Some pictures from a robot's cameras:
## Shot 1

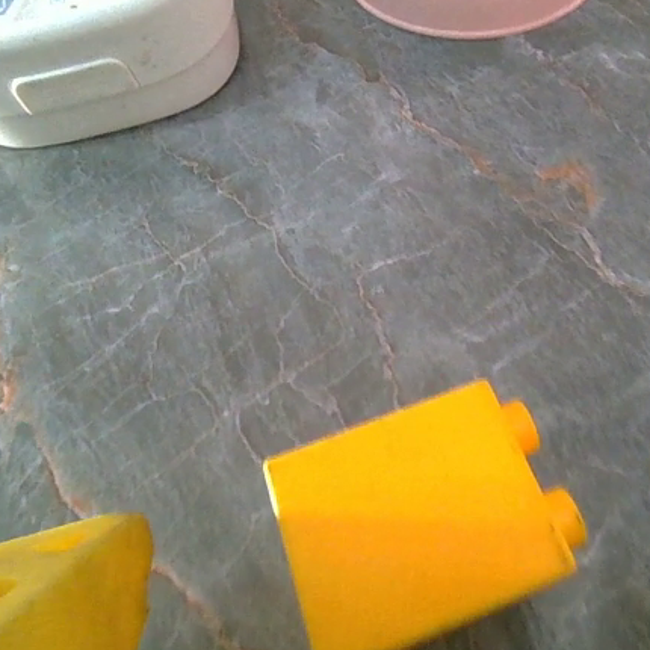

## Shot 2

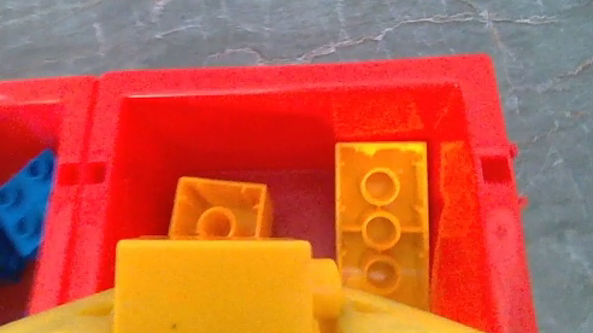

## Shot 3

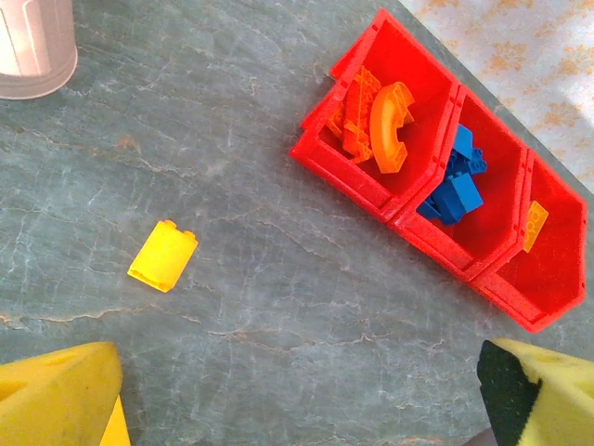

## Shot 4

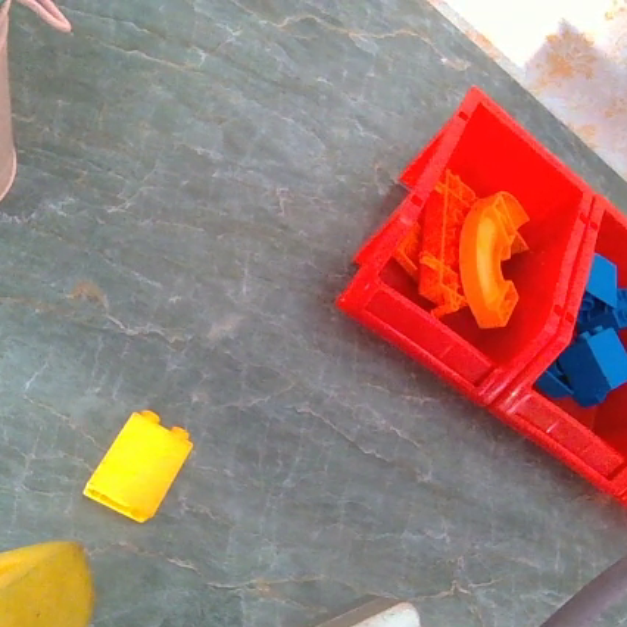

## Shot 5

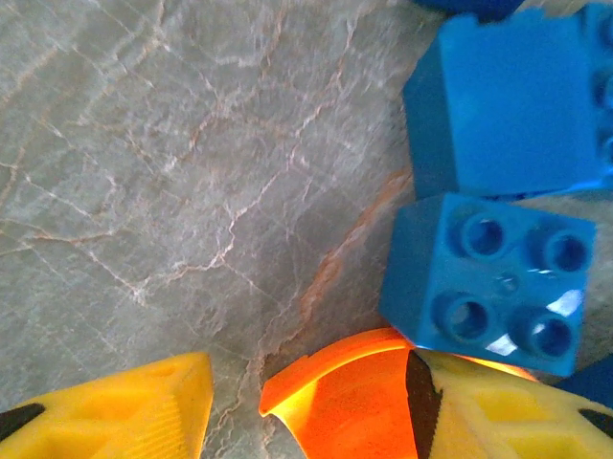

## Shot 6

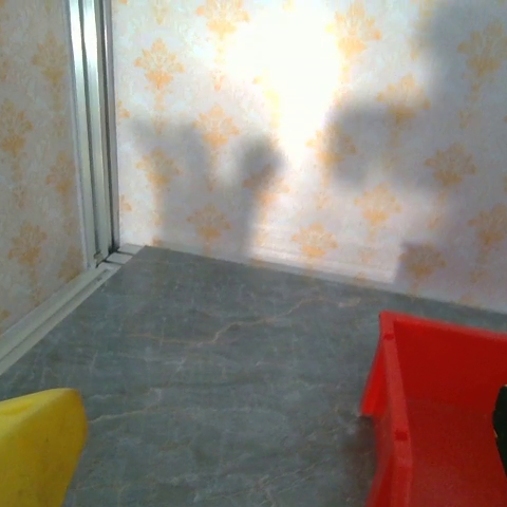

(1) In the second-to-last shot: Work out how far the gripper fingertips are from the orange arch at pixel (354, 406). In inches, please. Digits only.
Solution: 1.1
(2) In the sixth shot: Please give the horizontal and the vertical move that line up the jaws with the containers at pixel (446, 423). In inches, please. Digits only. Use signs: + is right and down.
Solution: (+5.1, +7.7)
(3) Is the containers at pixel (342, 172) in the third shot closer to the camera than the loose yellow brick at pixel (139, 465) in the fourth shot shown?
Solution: no
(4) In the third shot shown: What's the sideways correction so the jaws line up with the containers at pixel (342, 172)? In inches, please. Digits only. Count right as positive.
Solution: +1.7
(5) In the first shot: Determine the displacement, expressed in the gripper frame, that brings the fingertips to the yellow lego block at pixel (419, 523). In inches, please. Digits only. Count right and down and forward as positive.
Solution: (+0.0, -0.3, -0.2)
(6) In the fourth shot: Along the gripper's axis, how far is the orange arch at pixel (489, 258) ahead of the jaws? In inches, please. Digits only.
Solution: 11.9
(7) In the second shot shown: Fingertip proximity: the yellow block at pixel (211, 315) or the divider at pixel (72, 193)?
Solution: yellow block
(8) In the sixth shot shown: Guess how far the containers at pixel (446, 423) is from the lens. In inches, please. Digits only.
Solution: 13.1
